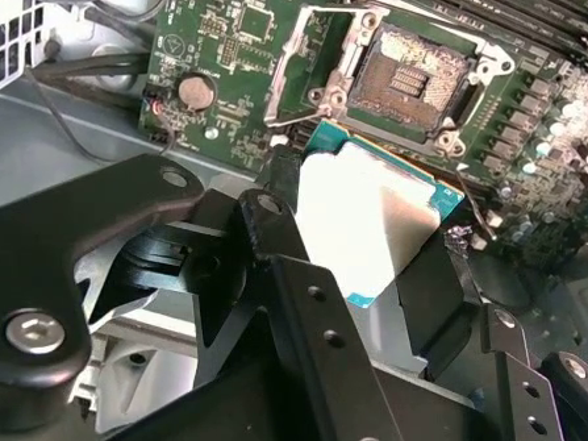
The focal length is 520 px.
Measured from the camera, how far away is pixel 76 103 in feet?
1.09

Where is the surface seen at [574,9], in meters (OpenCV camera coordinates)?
(0.148, -0.112, 0.270)

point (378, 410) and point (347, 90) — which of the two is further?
point (347, 90)

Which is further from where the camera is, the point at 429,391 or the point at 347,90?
the point at 347,90

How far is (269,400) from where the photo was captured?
0.236 ft

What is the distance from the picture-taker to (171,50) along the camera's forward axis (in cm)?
30.3

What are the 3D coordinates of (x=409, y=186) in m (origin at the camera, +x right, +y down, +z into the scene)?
(0.032, -0.009, 0.141)

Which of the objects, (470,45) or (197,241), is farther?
(470,45)

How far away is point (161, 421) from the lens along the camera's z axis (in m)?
0.06

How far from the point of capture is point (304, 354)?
0.238ft

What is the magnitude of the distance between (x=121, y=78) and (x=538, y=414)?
31.3cm

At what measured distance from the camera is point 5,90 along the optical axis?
0.31m

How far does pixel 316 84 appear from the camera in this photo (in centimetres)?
30.7

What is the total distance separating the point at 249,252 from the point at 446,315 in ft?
0.17

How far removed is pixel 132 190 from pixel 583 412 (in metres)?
0.10

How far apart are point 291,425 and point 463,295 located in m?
0.06

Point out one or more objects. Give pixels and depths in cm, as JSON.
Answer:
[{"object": "cpu cover", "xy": [300, 59], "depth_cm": 30.0}]

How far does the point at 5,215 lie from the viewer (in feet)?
0.26
